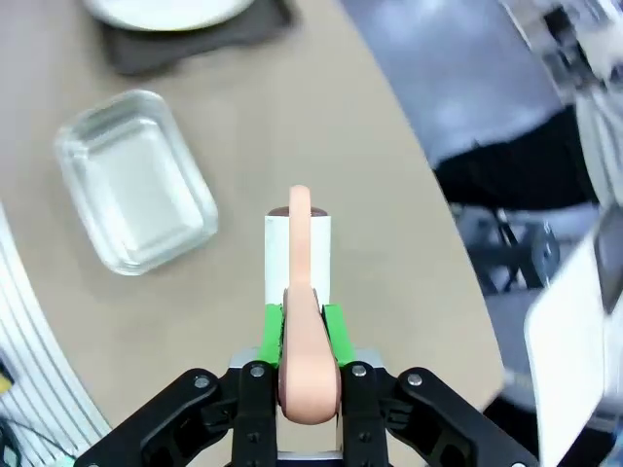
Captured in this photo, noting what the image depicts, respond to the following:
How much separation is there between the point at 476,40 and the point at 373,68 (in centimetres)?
199.8

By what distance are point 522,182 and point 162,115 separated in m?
0.978

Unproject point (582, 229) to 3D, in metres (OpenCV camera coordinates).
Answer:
(1.941, -0.091, 2.021)

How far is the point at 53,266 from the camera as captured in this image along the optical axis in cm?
33.5

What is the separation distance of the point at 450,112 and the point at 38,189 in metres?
1.837

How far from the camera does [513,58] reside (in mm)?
2063

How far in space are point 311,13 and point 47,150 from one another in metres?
0.443

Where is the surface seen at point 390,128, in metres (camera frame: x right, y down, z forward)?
(0.121, -0.176, 0.523)

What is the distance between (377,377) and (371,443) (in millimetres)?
32

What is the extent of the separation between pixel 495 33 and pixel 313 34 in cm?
236.2

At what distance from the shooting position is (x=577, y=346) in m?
0.733

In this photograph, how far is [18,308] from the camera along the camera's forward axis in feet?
1.384

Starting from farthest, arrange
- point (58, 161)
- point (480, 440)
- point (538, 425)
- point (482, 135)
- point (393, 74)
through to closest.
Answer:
point (482, 135) → point (393, 74) → point (538, 425) → point (58, 161) → point (480, 440)

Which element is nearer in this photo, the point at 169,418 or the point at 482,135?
the point at 169,418

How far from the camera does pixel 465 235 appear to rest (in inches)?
64.35

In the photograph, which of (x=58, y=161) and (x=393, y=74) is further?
(x=393, y=74)

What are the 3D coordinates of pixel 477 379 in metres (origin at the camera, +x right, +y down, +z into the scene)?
(0.297, 0.250, 0.558)

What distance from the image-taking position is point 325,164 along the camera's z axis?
1.560ft

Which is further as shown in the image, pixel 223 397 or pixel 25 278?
pixel 25 278

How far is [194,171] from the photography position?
1.163 ft

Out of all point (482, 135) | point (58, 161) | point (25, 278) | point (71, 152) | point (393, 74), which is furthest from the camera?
point (482, 135)

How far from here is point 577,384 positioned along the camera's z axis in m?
0.734

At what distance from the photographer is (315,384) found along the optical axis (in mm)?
102
